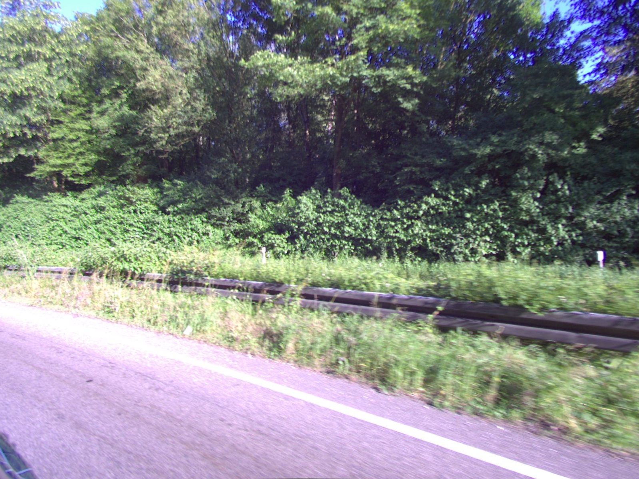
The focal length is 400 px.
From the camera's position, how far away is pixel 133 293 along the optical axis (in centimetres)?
835

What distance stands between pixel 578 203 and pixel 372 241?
752 cm

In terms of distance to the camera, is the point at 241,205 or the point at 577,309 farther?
the point at 241,205

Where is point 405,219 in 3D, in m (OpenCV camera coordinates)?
(3.51, -0.78, 16.40)

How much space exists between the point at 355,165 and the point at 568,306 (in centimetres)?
1788

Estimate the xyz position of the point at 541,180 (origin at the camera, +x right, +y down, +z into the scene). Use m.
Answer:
(7.69, -2.01, 14.07)

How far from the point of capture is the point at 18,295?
9.60 meters

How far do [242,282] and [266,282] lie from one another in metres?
0.39

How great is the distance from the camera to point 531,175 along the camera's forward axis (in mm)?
13554

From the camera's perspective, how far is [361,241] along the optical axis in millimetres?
17861

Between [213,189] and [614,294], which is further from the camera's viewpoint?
[213,189]

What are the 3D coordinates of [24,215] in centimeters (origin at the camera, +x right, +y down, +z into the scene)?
(-2508, -197, 3318)

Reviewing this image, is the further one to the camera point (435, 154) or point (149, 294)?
point (435, 154)

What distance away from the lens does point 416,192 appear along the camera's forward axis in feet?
56.8

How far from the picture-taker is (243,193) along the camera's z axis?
23980 mm

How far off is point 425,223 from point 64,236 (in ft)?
88.9

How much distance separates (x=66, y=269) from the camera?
32.6ft

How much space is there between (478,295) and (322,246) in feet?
48.4

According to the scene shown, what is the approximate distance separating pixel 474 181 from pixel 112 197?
95.1 ft

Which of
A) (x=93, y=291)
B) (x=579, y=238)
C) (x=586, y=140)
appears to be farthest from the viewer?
(x=586, y=140)

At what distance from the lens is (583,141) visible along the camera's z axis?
1508 centimetres

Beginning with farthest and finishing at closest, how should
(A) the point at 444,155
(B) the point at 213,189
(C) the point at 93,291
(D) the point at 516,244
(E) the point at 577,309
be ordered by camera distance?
(B) the point at 213,189
(A) the point at 444,155
(D) the point at 516,244
(C) the point at 93,291
(E) the point at 577,309

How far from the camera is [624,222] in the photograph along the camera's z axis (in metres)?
12.1
